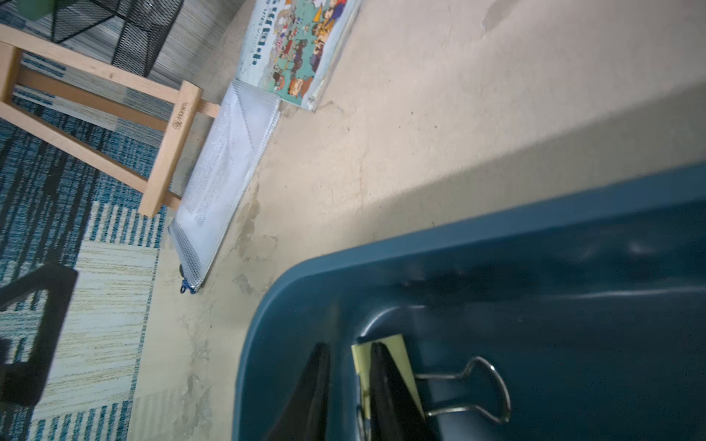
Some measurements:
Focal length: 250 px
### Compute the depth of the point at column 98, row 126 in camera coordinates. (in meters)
~0.493 meters.

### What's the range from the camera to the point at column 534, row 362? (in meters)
~0.094 meters.

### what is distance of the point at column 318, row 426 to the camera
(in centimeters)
~6.6 centimeters.

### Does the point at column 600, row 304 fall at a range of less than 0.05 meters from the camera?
No.

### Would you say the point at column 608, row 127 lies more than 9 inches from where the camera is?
No.

